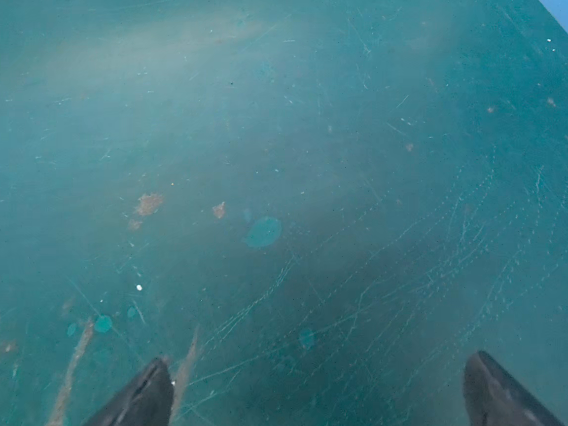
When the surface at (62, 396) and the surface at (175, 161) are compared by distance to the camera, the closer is the surface at (62, 396).
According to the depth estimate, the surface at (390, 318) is 15.4 cm from the camera.
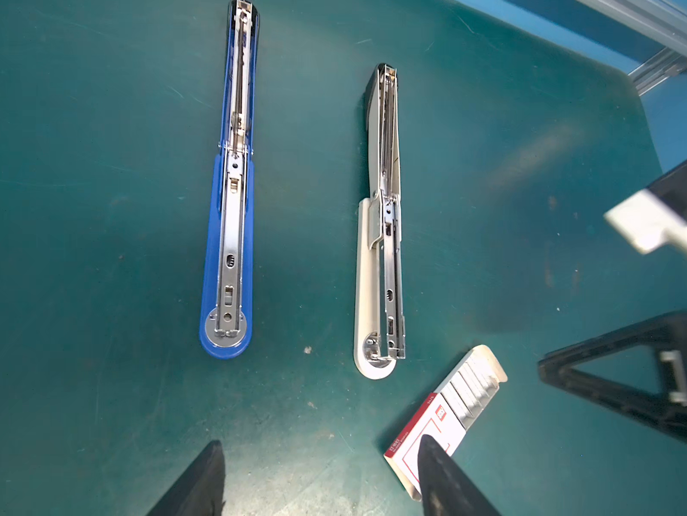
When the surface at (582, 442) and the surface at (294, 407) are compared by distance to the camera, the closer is the surface at (294, 407).
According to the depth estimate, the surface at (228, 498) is 17.5 cm from the camera.
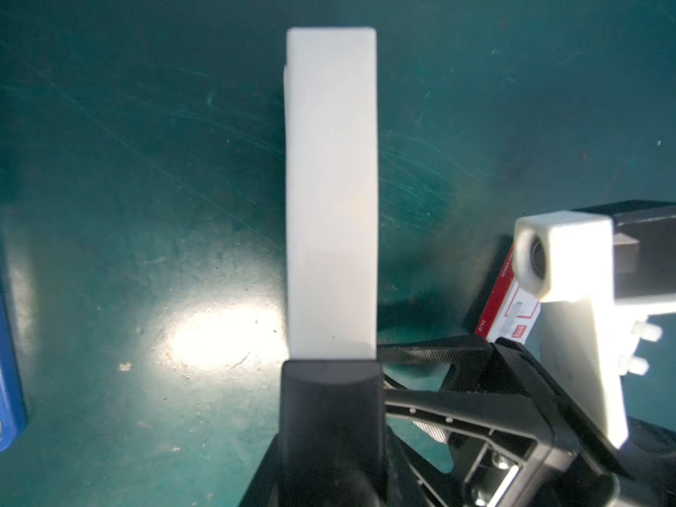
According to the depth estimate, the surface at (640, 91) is 18.3 cm from the camera.
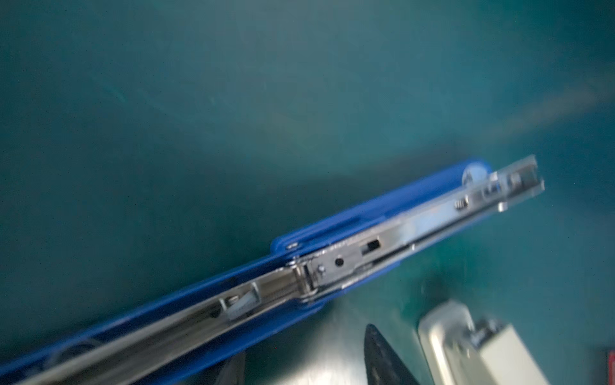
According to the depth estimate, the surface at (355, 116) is 12.3 cm from the camera.
